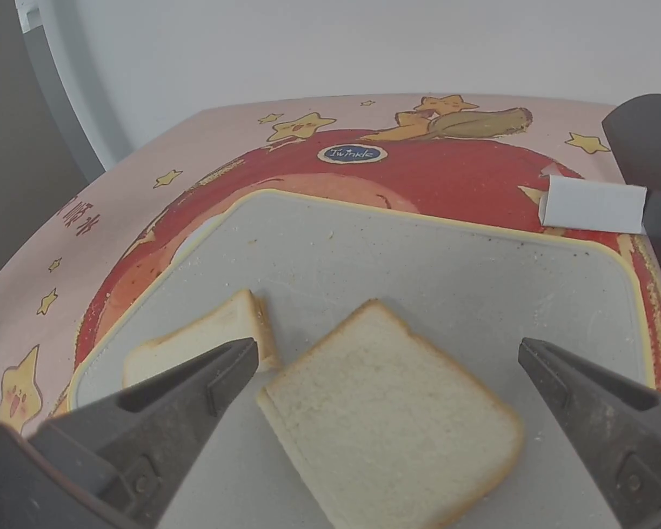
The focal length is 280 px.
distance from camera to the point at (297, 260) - 16.0 centimetres
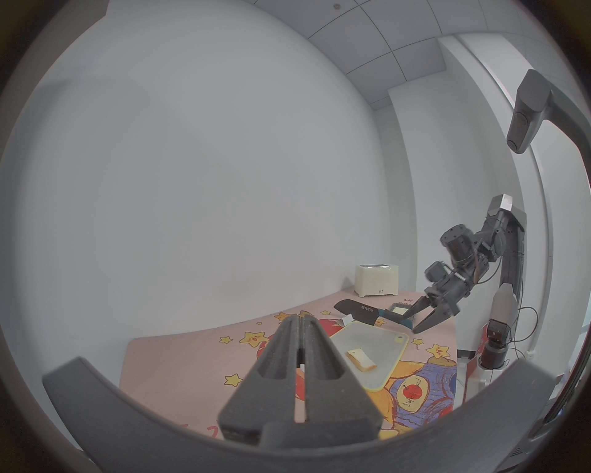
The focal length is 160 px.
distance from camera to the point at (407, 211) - 148.9 centimetres
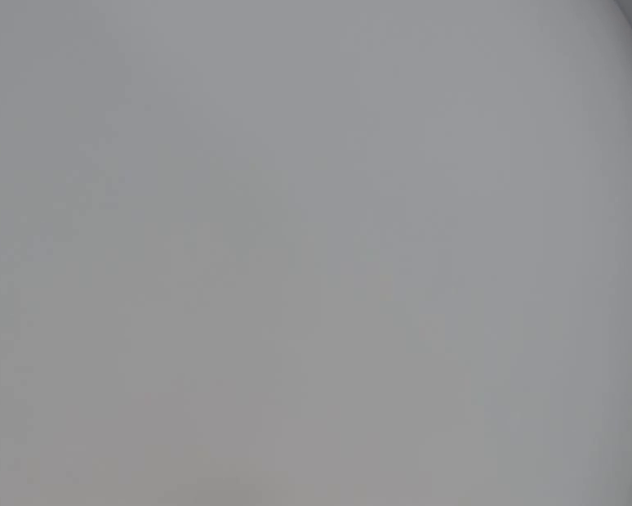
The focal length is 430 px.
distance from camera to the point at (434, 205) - 68.6 centimetres
